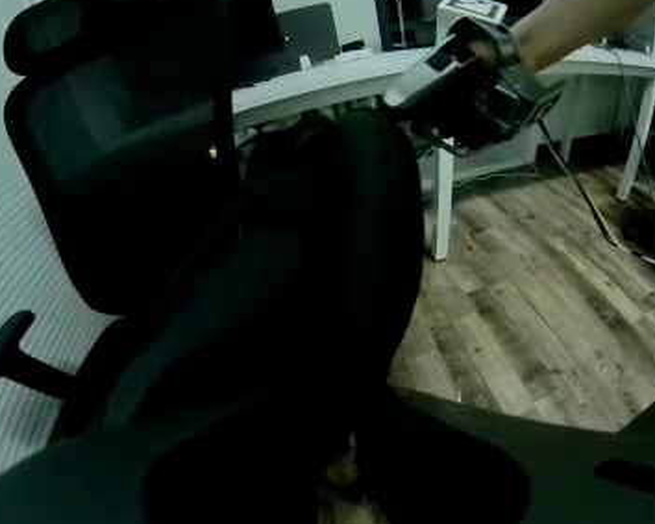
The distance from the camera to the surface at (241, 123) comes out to 68.4 cm.
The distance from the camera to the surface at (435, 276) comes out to 113.9 cm.
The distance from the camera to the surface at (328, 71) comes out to 87.4 cm.
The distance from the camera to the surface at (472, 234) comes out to 126.6 cm.
